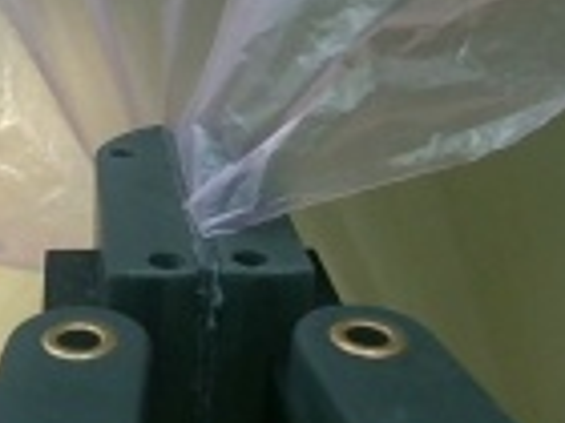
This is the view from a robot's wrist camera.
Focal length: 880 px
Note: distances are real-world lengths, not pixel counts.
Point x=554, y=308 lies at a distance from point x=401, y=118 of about 0.096 m.
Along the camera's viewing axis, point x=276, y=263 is 0.089 m out.
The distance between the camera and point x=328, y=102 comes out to 0.098 m.
